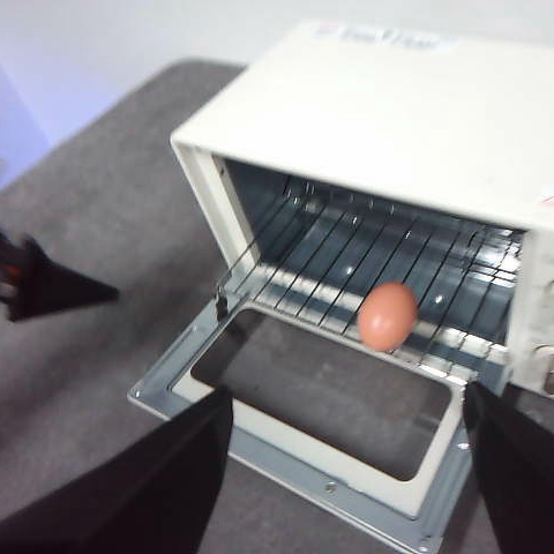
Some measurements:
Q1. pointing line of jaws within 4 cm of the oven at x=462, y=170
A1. no

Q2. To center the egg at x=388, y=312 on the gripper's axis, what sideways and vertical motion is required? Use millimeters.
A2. right by 32 mm / down by 104 mm

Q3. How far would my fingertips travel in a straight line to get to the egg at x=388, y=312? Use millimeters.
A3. approximately 290 mm

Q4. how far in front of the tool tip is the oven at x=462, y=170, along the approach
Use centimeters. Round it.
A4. approximately 24 cm

